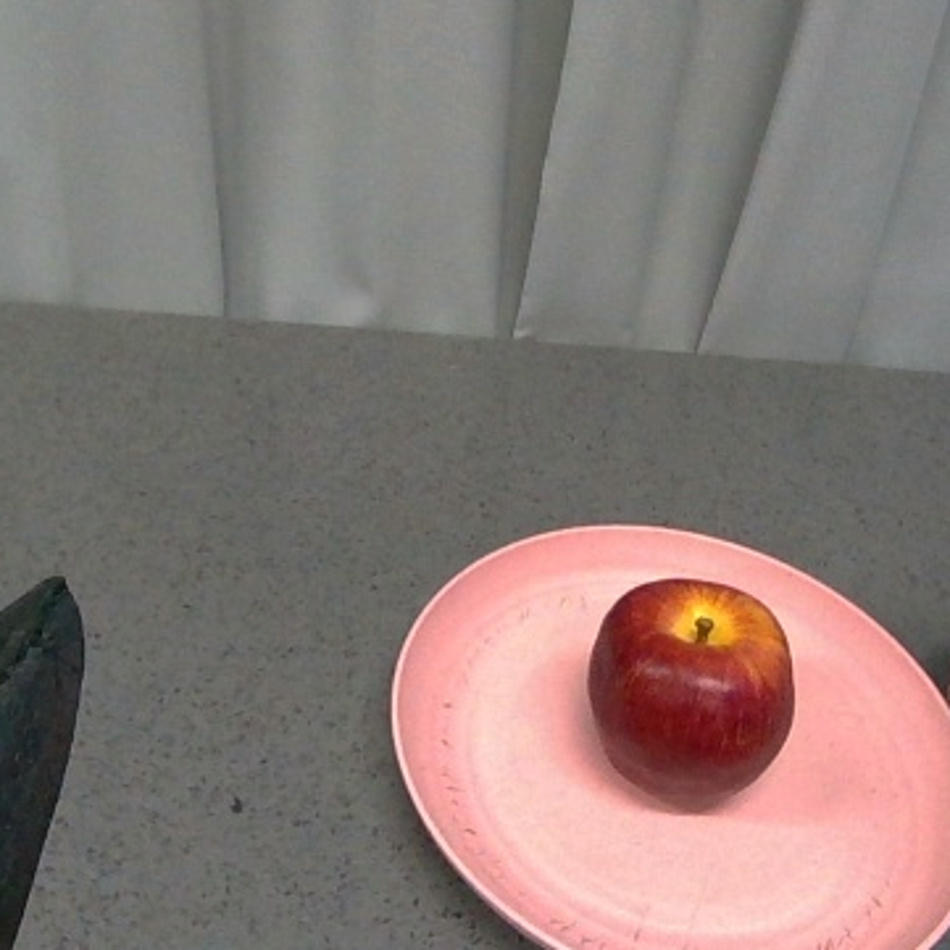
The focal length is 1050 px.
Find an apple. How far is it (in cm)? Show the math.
Pixel: (690, 667)
Edge pixels: (690, 580), (690, 806)
Span in pixels = 806 − 580 = 226 px
Actual span ≈ 8.4 cm
Distance from the camera = focal length × actual span / span in pixels = 1050 × 8.4 / 226 = 39.0 cm
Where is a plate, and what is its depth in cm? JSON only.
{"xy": [785, 898], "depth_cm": 37.9}
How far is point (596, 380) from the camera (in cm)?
68.8
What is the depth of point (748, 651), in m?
0.379
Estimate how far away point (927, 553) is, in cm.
56.0
